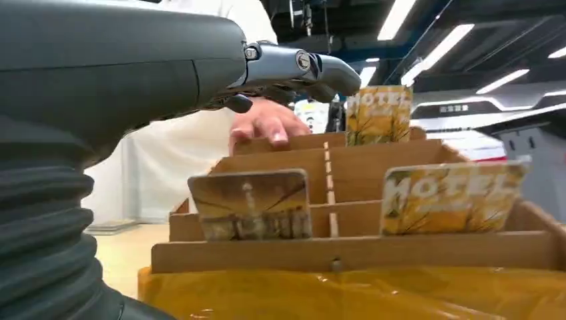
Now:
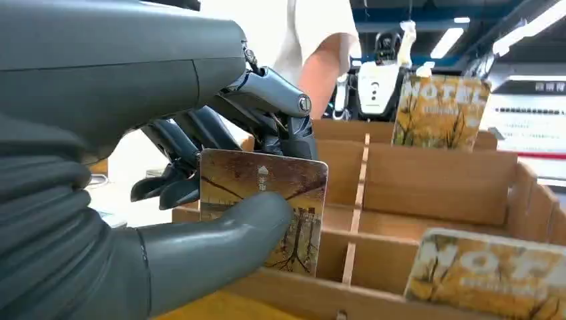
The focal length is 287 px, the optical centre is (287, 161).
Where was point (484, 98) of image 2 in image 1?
[409, 99]
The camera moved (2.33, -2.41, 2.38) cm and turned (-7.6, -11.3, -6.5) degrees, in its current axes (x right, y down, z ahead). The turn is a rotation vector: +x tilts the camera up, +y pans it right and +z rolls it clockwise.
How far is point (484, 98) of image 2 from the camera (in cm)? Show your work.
Same point in image 1: (409, 99)
Lens distortion: small
Corrected for the turn = (409, 99) rotated by (7.6, 11.3, 6.5) degrees = (500, 68)
Disparity in y = 68 − 98 = -30 px
Pixels from centre = 68 − 161 = -93 px
Depth = (focal length × move down − pixels from centre × move ahead) / disparity = (287 × (-2.41) − (-93) × 2.38) / (-30) = (-691.67 − (-221.34)) / (-30) = -470.33 / (-30) = 15.7 cm
